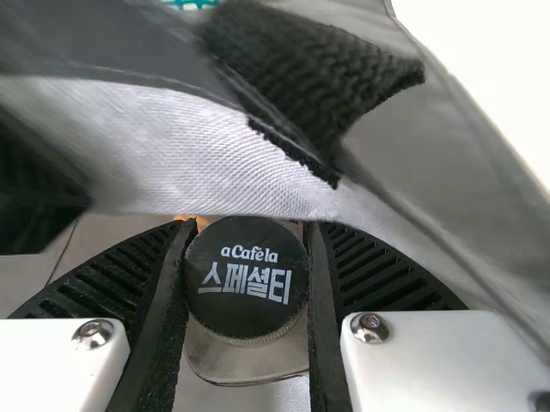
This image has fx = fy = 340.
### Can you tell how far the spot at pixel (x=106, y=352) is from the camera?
6.0 cm

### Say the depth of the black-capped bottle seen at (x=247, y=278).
9.5 cm

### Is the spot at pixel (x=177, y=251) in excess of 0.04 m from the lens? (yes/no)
yes

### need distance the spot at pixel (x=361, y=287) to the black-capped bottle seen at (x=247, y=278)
3.2 cm

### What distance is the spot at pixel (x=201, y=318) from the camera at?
9.3 cm

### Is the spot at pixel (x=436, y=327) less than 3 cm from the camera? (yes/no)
no

